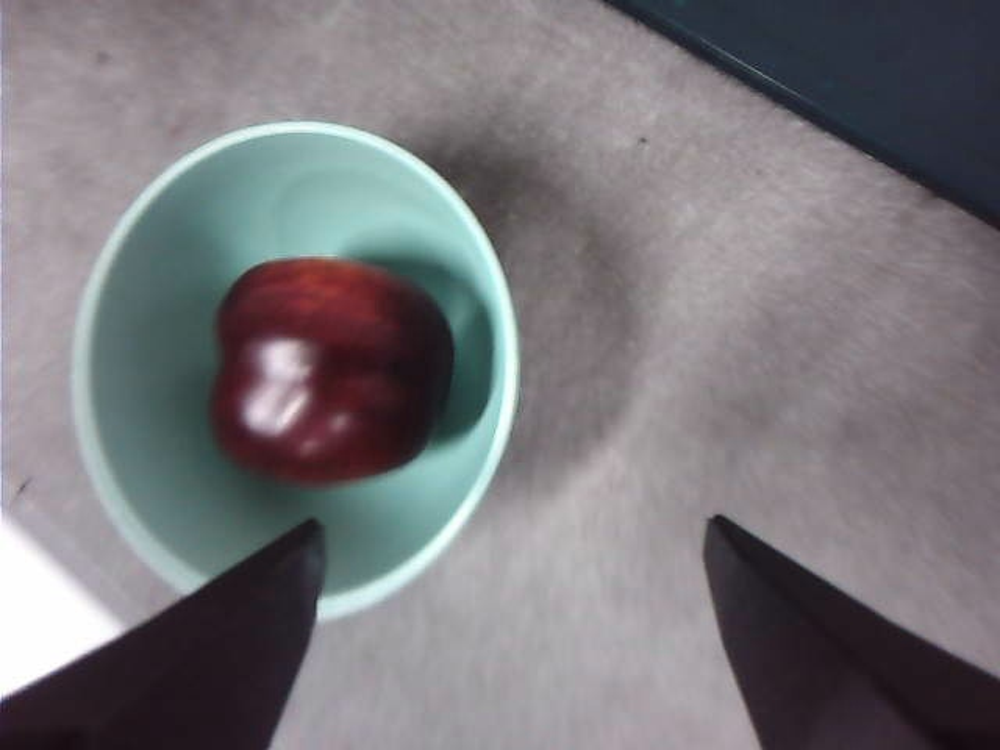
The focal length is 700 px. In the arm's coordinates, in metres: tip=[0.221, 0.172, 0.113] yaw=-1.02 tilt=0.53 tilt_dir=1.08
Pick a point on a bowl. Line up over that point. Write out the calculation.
Bowl: pixel (174, 235)
Where the gripper would land: (599, 497)
Error right in the image ≈ -0.110 m
Error up in the image ≈ 0.072 m
Image right, in the arm's axes = (cos(yaw), sin(yaw)) = (cos(-1.02), sin(-1.02)) = (0.523, -0.852)
Image up, in the arm's axes = (-sin(yaw), cos(yaw)) = (0.852, 0.523)
Move = error right · image right + error up · image up = -0.110 · (0.523, -0.852) + 0.072 · (0.852, 0.523) = (0.004, 0.131) m
New position = tip + move = (0.221, 0.172) + (0.004, 0.131) = (0.225, 0.303) m
Distance to move = √(0.004² + 0.131²) = 0.131 m
Already lined up (within 0.02 m)? 0.131 ≥ 0.02, so no
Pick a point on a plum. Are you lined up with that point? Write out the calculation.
Plum: pixel (332, 371)
Where the gripper would land: (599, 497)
Error right in the image ≈ -0.057 m
Error up in the image ≈ 0.034 m
Image right, in the arm's axes = (cos(yaw), sin(yaw)) = (cos(-1.02), sin(-1.02)) = (0.523, -0.852)
Image up, in the arm's axes = (-sin(yaw), cos(yaw)) = (0.852, 0.523)
Move = error right · image right + error up · image up = -0.057 · (0.523, -0.852) + 0.034 · (0.852, 0.523) = (-0.001, 0.066) m
New position = tip + move = (0.221, 0.172) + (-0.001, 0.066) = (0.220, 0.238) m
Distance to move = √((-0.001)² + 0.066²) = 0.066 m
Lined up (within 0.02 m)? 0.066 ≥ 0.02, so no
